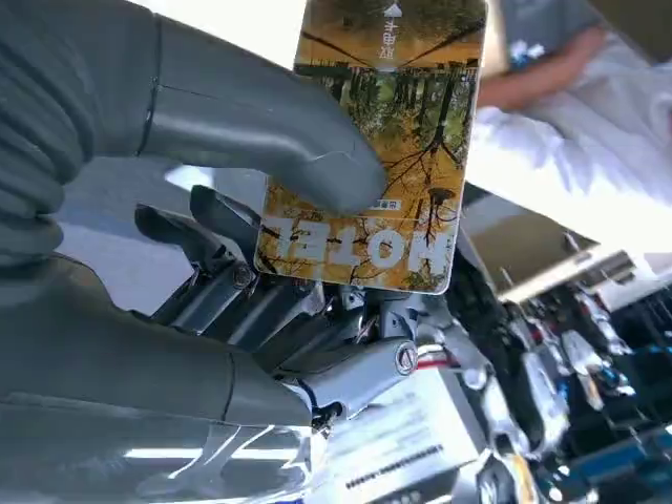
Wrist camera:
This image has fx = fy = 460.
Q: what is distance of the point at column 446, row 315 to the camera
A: ~190.2 cm.
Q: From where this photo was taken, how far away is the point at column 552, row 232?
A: ~228.6 cm.
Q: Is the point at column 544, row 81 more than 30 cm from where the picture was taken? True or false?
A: True.
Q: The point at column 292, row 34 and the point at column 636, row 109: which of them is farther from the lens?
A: The point at column 636, row 109.
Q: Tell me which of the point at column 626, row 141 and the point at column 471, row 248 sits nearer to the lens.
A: The point at column 626, row 141.
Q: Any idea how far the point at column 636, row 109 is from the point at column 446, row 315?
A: ~141.0 cm.
